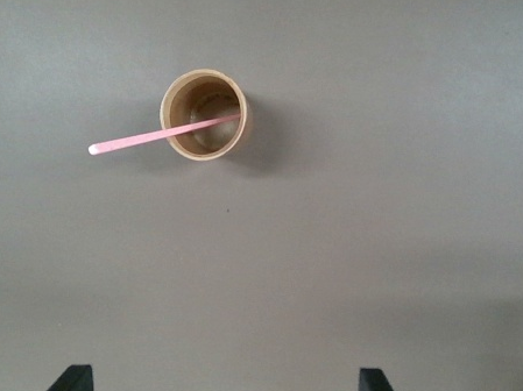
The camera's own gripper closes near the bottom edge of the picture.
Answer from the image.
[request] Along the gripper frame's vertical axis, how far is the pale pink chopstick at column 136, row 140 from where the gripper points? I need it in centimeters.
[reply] 9.7 centimeters up
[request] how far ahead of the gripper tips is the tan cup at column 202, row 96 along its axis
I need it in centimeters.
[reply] 34.1 centimeters
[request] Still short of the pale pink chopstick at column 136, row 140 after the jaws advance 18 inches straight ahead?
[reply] no
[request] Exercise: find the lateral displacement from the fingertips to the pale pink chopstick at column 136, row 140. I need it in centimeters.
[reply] 9.1 centimeters to the left
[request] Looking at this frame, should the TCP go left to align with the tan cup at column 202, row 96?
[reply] yes
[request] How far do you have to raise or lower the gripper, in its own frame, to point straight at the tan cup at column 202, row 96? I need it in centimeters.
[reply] 14.9 centimeters up
